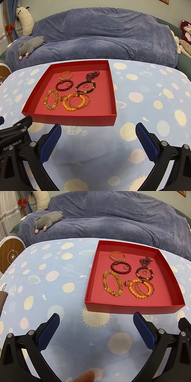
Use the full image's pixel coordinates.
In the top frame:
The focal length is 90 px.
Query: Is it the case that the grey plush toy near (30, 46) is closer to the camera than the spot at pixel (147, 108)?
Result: No.
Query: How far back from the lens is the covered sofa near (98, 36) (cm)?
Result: 94.9cm.
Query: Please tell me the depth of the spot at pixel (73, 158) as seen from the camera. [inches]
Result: 6.2in.
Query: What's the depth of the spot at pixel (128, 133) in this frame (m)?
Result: 0.191m.
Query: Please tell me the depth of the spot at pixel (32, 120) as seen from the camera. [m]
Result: 0.138m.
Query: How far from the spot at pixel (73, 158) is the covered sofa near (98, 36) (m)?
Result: 1.160m.
